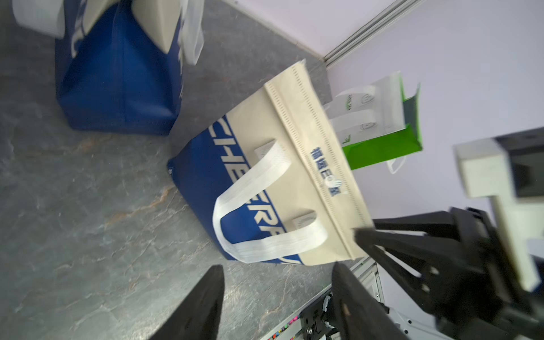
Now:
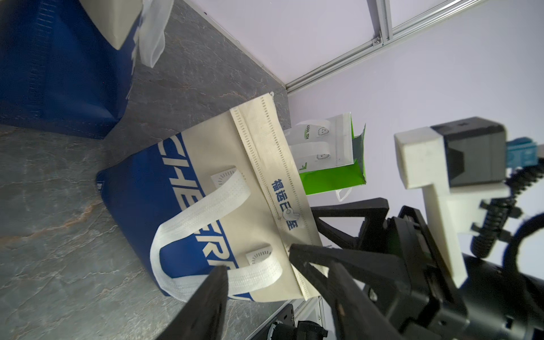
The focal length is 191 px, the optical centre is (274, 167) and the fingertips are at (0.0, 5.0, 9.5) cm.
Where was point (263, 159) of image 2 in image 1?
[300, 128]
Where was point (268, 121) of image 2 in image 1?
[301, 90]
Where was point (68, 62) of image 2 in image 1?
[136, 74]
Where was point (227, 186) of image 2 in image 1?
[268, 157]
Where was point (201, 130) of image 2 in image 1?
[242, 109]
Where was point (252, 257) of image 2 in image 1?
[298, 222]
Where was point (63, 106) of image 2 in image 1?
[138, 111]
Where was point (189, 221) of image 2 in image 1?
[240, 193]
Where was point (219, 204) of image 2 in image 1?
[263, 175]
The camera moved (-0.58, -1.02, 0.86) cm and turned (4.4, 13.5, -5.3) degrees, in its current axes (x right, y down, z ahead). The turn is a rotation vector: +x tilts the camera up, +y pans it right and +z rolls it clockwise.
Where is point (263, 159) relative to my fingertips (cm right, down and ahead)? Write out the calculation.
In image 1: (300, 128)
Lens distortion: small, but non-square pixels can throw off triangulation
Depth by eye ≈ 15.0 cm
Right of the camera = (x − centre x) × depth ÷ focal length = (263 − 274) × 15.0 ÷ 191 = -0.9 cm
Down from the camera = (y − centre y) × depth ÷ focal length = (159 − 167) × 15.0 ÷ 191 = -0.6 cm
From the fingertips = (right, down, depth) − fingertips = (-0.9, -0.6, 15.0) − (0.0, 5.0, 9.5) = (-0.9, -5.6, 5.5) cm
Between the fingers? no
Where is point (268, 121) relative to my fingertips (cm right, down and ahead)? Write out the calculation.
In image 1: (301, 90)
Lens distortion: small, but non-square pixels can throw off triangulation
Depth by eye ≈ 14.6 cm
Right of the camera ≈ -0.5 cm
Down from the camera ≈ -3.3 cm
From the fingertips = (right, down, depth) − fingertips = (-0.5, -3.3, 14.6) − (0.0, 5.0, 9.5) = (-0.5, -8.3, 5.1) cm
Between the fingers? no
